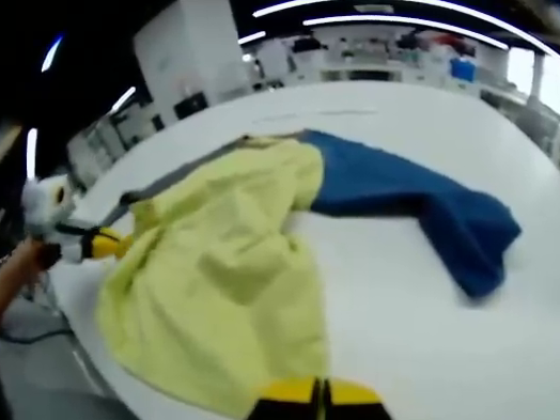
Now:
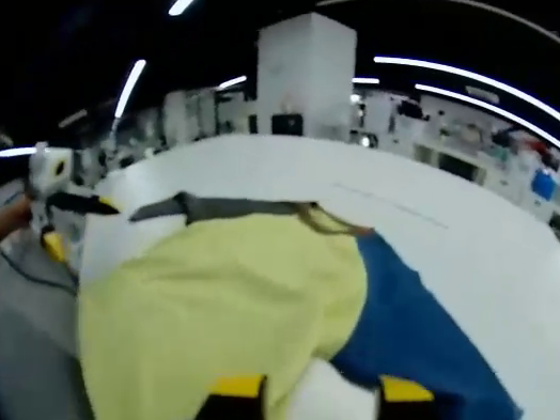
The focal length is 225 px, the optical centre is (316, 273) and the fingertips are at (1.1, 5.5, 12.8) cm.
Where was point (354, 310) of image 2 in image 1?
[317, 173]
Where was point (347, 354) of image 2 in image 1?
[324, 199]
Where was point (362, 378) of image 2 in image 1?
[347, 212]
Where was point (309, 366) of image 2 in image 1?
[292, 215]
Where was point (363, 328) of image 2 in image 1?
[330, 182]
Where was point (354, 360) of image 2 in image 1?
[332, 201]
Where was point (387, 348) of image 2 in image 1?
[358, 186]
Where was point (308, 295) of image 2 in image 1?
[276, 178]
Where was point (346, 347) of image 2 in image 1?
[319, 197]
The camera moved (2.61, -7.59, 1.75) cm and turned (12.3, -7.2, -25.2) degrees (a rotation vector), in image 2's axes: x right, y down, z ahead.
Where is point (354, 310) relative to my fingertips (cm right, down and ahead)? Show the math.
Match in image 1: (317, 173)
Lens distortion: too large to triangulate
Depth by eye ~ 21.5 cm
Right of the camera = (x - centre x) * depth / focal length = (354 - 316) * 21.5 / 225 = 3.6 cm
Down from the camera = (y - centre y) * depth / focal length = (310 - 273) * 21.5 / 225 = 3.5 cm
From the fingertips = (right, down, depth) - fingertips = (3.6, 3.5, 21.5) - (1.1, 5.5, 12.8) = (2.5, -2.0, 8.7) cm
Would the fingertips close on that exact spot? no
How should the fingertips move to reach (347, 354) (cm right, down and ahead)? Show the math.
Match in image 1: (324, 199)
Lens distortion: too large to triangulate
Depth by eye ~ 18.0 cm
Right of the camera ~ 2.7 cm
Down from the camera ~ 6.8 cm
From the fingertips = (right, down, depth) - fingertips = (2.7, 6.8, 18.0) - (1.1, 5.5, 12.8) = (1.6, 1.3, 5.2) cm
Would the fingertips close on that exact spot? no
